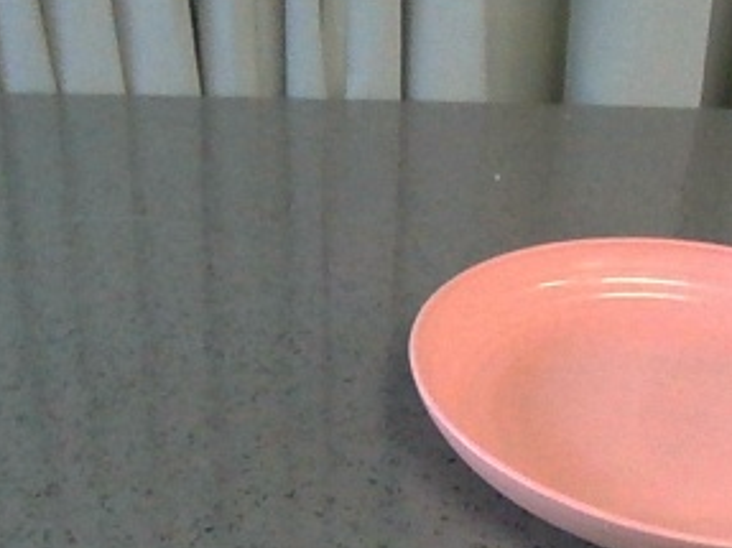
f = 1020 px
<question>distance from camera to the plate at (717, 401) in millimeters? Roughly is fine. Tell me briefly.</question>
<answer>Estimated at 352 mm.</answer>
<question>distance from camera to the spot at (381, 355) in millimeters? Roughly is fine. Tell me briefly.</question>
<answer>Estimated at 390 mm.</answer>
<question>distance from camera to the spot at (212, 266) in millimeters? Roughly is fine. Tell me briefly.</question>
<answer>Estimated at 470 mm.</answer>
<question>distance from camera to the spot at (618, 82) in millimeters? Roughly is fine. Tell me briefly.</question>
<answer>Estimated at 720 mm.</answer>
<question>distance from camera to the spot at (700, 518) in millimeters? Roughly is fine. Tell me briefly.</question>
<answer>Estimated at 293 mm.</answer>
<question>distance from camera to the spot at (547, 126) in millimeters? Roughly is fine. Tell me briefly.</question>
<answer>Estimated at 677 mm.</answer>
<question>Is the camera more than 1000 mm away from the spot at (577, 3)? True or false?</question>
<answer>False</answer>
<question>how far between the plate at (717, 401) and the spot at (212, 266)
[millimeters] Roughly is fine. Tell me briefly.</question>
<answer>They're about 232 mm apart.</answer>
